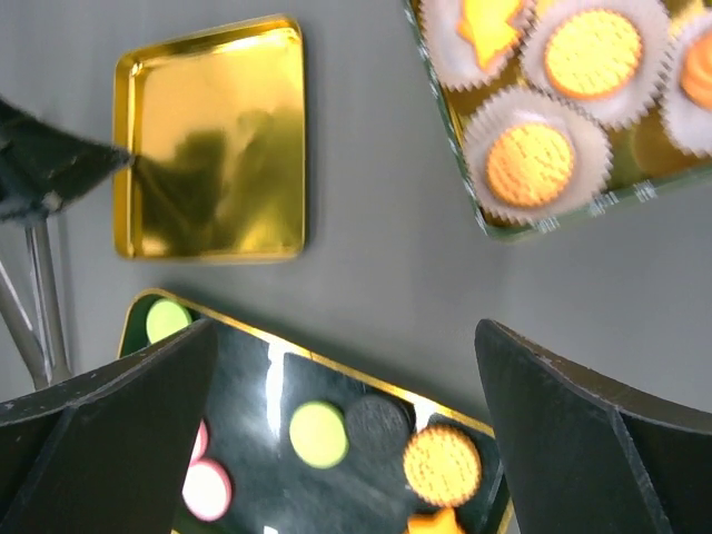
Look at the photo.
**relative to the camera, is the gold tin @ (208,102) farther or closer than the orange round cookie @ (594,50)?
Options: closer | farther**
farther

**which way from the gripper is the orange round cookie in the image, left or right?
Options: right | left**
right

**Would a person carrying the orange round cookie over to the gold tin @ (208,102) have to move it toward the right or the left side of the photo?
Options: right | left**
left

